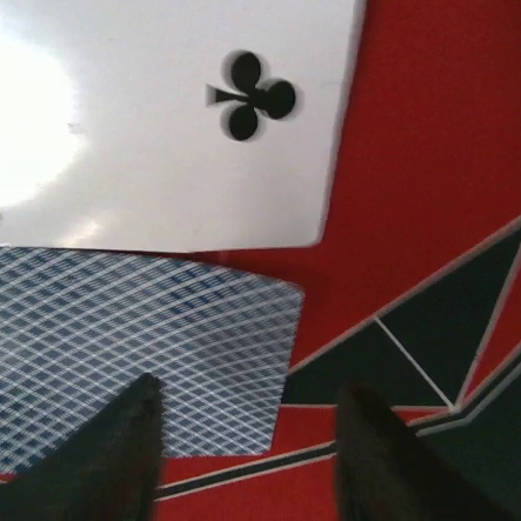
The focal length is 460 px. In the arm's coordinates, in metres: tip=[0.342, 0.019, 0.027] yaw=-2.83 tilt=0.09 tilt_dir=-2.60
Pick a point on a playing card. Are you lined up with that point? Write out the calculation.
Playing card: pixel (144, 104)
Where the gripper would land: (250, 347)
Error right in the image ~ -0.018 m
Error up in the image ~ 0.057 m
Image right, in the arm's axes = (cos(yaw), sin(yaw)) = (cos(-2.83), sin(-2.83)) = (-0.952, -0.307)
Image up, in the arm's axes = (-sin(yaw), cos(yaw)) = (0.307, -0.952)
Move = error right * image right + error up * image up = -0.018 * (-0.952, -0.307) + 0.057 * (0.307, -0.952) = (0.035, -0.049) m
Target = tip + move = (0.342, 0.019) + (0.035, -0.049) = (0.377, -0.030) m
Distance to move = sqrt(0.035**2 + (-0.049)**2) = 0.060 m
Lined up (within 0.02 m)? 0.060 >= 0.02, so no
